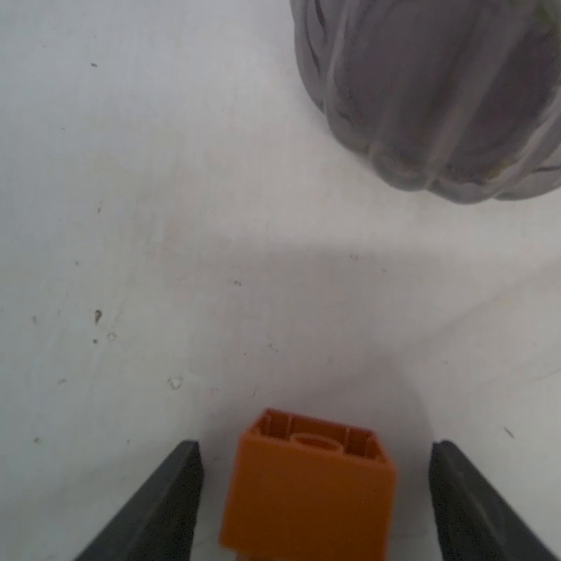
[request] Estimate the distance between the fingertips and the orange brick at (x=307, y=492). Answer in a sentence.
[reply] The straight-line distance between the gripper tips and the orange brick at (x=307, y=492) is 2.4 cm.
